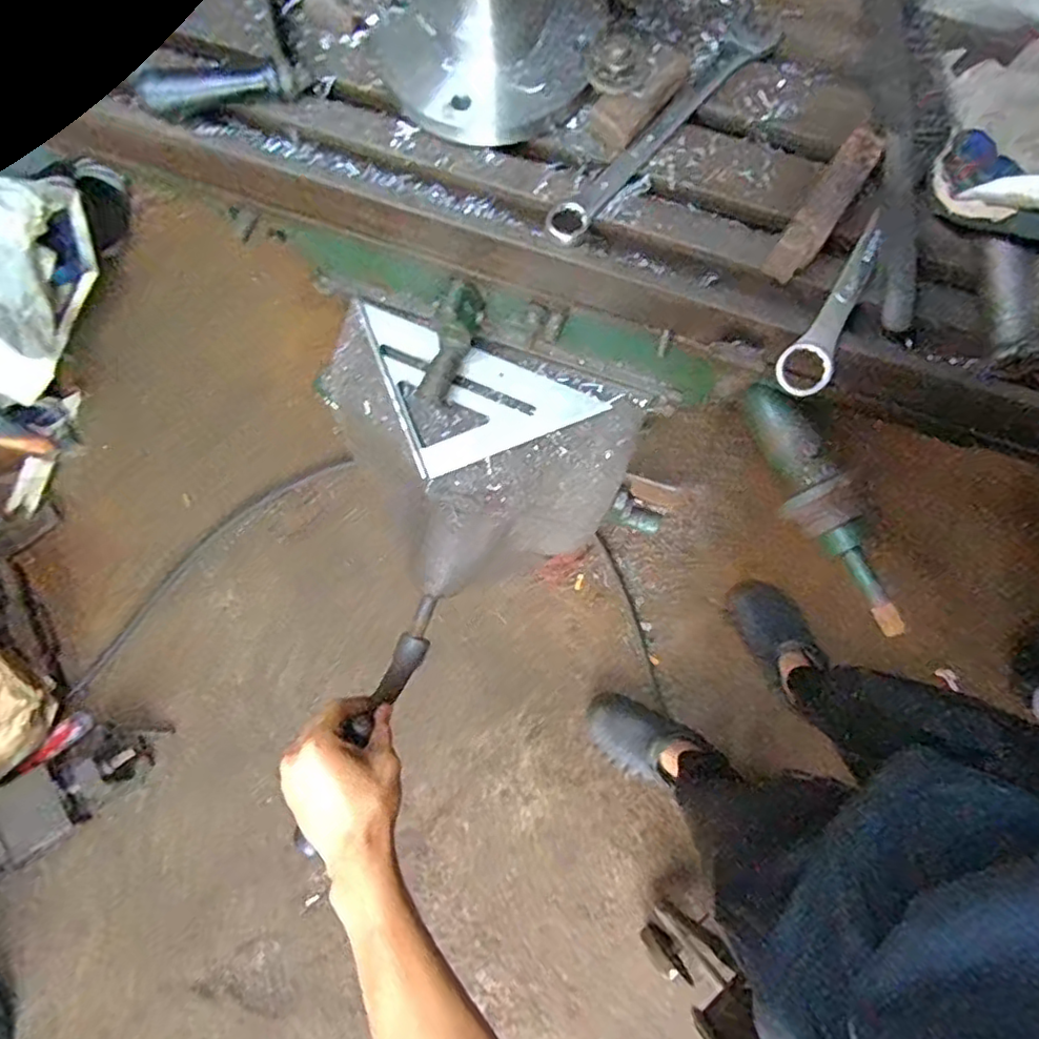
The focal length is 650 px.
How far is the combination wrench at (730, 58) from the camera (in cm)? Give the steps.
Opposite edges: (768, 18), (557, 241)
Actual size across the line of sight ≈ 21.1 cm
Apparent size = sqrt((768 - 557)^2 + (241 - 18)^2) = 307 px
Distance = focal length * actual size / apparent size = 650 * 21.1 / 307 = 44.7 cm
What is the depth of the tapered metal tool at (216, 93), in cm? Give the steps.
Opposite edges: (133, 96), (284, 87)
Actual size across the line of sight ≈ 10.4 cm
Apparent size = sqrt((284 - 133)^2 + (96 - 87)^2) = 151 px
Distance = focal length * actual size / apparent size = 650 * 10.4 / 151 = 44.8 cm
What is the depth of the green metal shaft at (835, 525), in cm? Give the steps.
Opposite edges: (751, 385), (903, 634)
Actual size across the line of sight ≈ 22.9 cm
Apparent size = sqrt((903 - 751)^2 + (634 - 385)^2) = 292 px
Distance = focal length * actual size / apparent size = 650 * 22.9 / 292 = 51.0 cm
